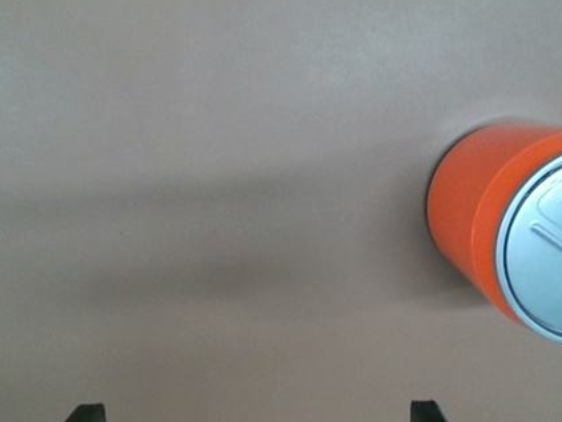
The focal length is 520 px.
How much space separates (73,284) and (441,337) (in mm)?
457

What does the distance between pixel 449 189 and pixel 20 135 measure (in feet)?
1.584

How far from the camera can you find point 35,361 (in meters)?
0.662

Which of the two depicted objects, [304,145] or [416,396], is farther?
[416,396]

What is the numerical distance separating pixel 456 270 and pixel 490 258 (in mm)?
212

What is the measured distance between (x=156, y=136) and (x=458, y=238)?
34.8cm

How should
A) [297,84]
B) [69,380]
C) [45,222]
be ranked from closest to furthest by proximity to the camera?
1. [297,84]
2. [45,222]
3. [69,380]

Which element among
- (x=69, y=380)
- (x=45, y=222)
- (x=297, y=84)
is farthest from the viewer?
(x=69, y=380)

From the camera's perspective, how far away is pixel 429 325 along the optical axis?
623 mm

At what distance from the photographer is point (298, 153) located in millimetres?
590

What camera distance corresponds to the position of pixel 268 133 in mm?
587

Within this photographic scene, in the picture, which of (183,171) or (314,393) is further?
(314,393)

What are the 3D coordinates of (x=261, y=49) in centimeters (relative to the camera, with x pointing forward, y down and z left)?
(56.9, -17.6, 2.1)

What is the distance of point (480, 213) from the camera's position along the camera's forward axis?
0.421 metres

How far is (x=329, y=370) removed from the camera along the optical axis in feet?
2.106

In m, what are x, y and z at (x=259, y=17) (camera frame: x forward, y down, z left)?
(0.562, -0.209, 0.023)

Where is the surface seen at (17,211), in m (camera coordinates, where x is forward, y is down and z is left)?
(0.622, 0.000, 0.315)

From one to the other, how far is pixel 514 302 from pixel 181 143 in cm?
38.6

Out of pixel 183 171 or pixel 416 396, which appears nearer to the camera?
pixel 183 171

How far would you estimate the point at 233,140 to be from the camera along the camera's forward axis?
1.937 feet

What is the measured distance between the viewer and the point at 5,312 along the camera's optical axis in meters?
0.650

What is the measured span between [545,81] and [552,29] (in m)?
0.054

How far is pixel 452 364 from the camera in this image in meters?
0.631
